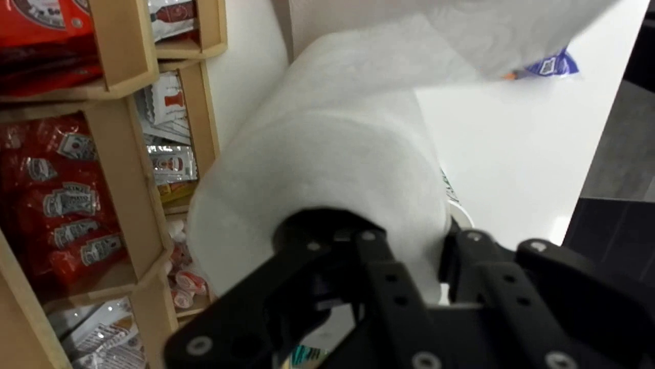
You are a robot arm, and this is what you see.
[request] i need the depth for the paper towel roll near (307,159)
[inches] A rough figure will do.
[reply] 5 inches
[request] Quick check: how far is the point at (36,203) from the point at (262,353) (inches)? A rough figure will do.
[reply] 11 inches
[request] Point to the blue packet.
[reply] (555,65)
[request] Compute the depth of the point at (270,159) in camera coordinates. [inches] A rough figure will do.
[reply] 5 inches
